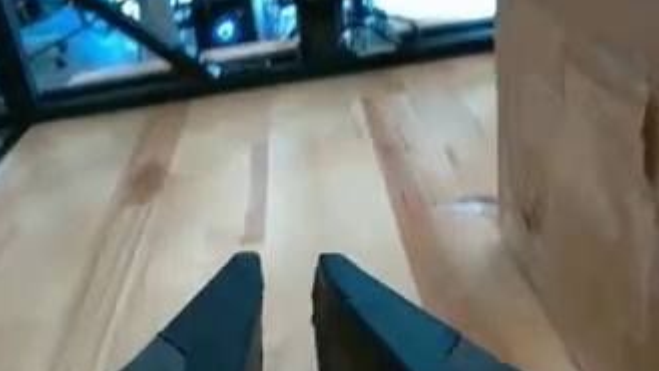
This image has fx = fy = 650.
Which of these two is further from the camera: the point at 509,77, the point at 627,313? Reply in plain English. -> The point at 509,77 is further.
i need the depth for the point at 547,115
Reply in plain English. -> 0.326 metres or so.
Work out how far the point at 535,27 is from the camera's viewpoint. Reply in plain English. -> Looks like 0.322 metres.
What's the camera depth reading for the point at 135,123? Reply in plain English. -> Roughly 0.687 metres from the viewpoint.
